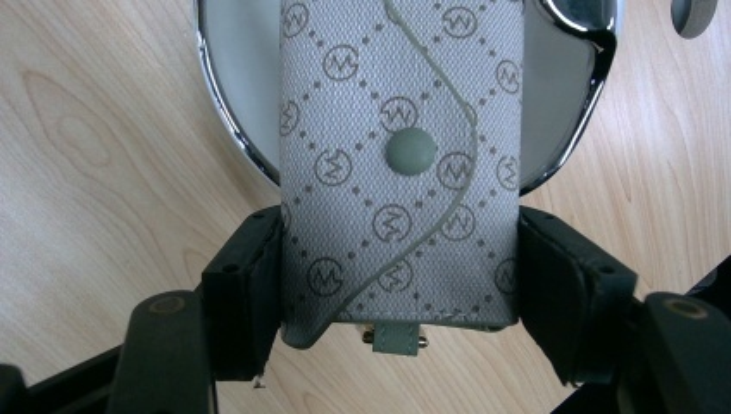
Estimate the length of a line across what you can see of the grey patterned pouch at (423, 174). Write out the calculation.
Actual span ≈ 5.2 cm
Endpoints: (281, 174), (516, 174)
Span in the image = 516 − 281 = 235 px
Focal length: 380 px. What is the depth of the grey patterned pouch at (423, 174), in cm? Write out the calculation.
Distance from the camera = focal length × actual span / span in the image = 380 × 5.2 / 235 = 8.4 cm
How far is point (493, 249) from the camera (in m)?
0.084
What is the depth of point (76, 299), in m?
0.177
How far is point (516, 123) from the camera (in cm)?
8.3
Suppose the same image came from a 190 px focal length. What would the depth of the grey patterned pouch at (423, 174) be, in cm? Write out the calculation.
Distance from the camera = focal length × actual span / span in the image = 190 × 5.2 / 235 = 4.2 cm
